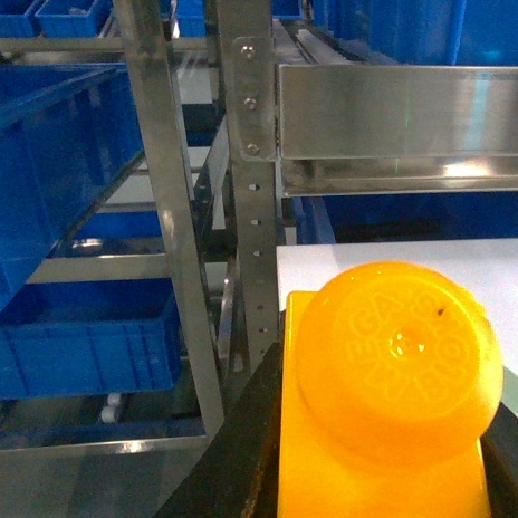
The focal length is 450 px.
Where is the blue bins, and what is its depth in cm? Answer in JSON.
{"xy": [25, 172], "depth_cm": 45.9}
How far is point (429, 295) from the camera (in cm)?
6.9
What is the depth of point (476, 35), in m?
0.317
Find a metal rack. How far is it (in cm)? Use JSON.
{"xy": [171, 205], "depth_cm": 49.3}
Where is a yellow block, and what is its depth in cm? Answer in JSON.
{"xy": [393, 385], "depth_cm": 6.1}
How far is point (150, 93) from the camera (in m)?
0.418
